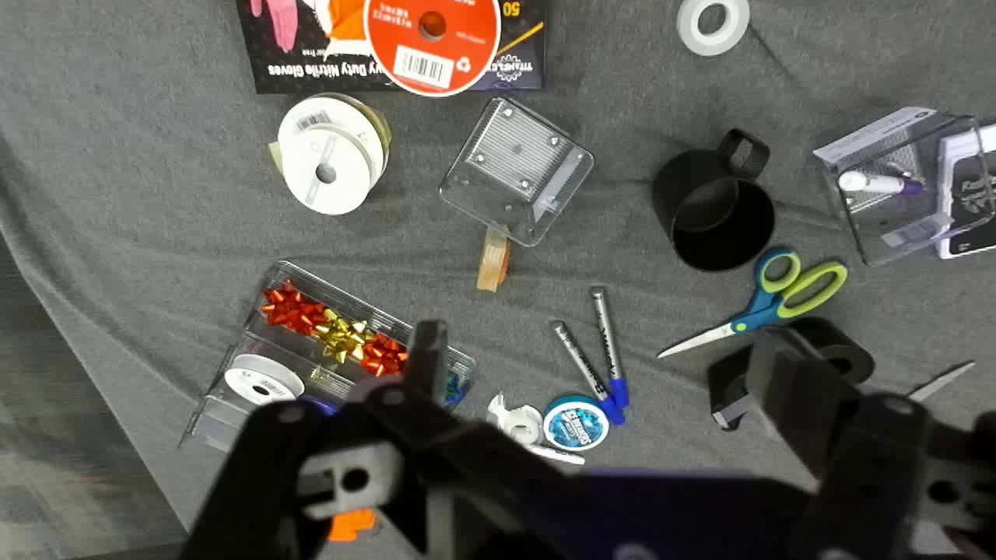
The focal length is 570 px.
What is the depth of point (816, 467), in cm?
13.1
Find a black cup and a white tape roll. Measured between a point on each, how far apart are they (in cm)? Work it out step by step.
Black cup: pixel (713, 207), depth: about 54.9 cm
White tape roll: pixel (713, 43), depth: about 48.3 cm
Gap in the image plane: about 13.2 cm
Depth gap = 54.9 - 48.3 = 6.6 cm
Straight-line distance = sqrt(gap in the image plane^2 + depth gap^2) = sqrt(13.2^2 + 6.6^2) = 14.8 cm
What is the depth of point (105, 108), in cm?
55.8
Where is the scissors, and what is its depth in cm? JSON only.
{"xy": [769, 308], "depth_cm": 61.4}
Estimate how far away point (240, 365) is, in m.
0.631
